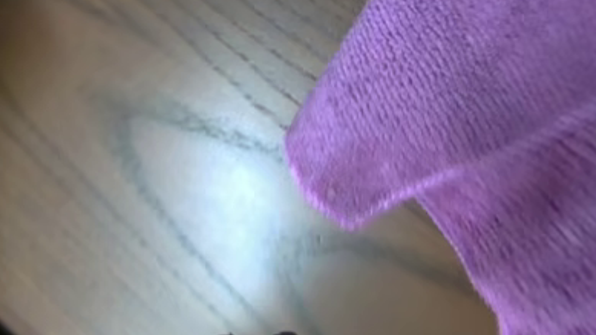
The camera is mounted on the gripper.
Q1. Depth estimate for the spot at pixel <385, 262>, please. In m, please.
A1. I'd estimate 0.193 m.

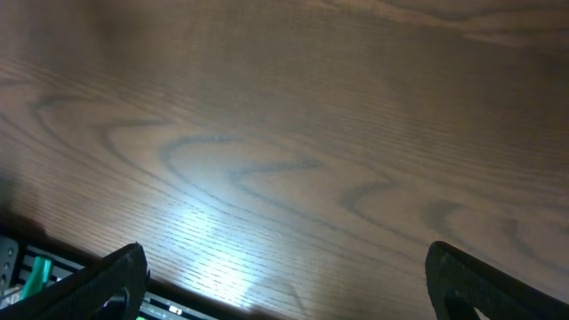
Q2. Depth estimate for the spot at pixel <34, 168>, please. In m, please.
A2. I'd estimate 0.399 m.

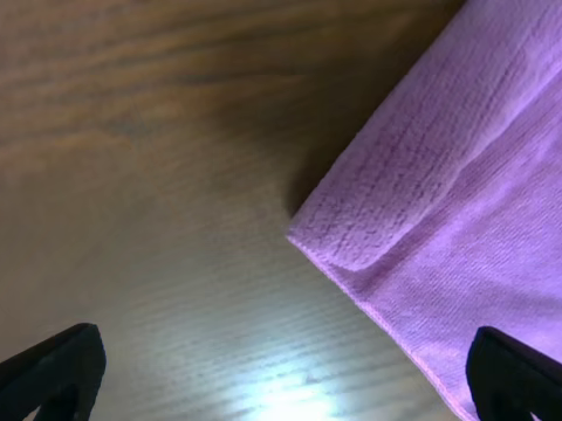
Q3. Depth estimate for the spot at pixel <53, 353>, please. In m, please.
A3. I'd estimate 0.076 m.

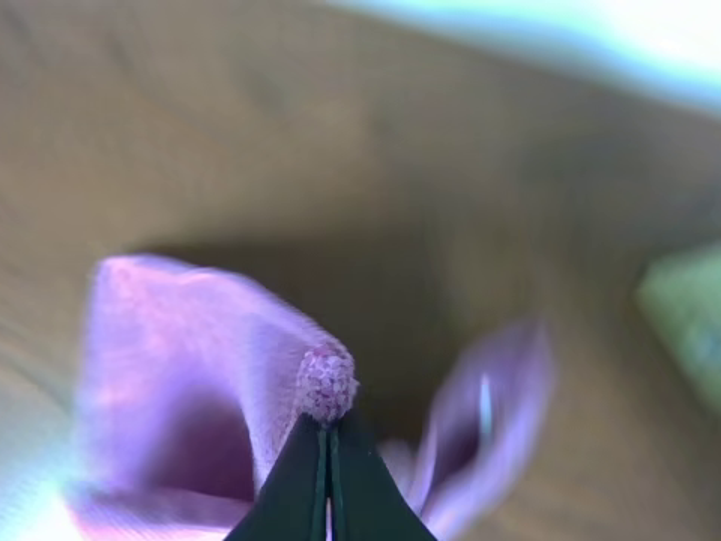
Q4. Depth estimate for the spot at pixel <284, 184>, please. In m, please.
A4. I'd estimate 0.324 m.

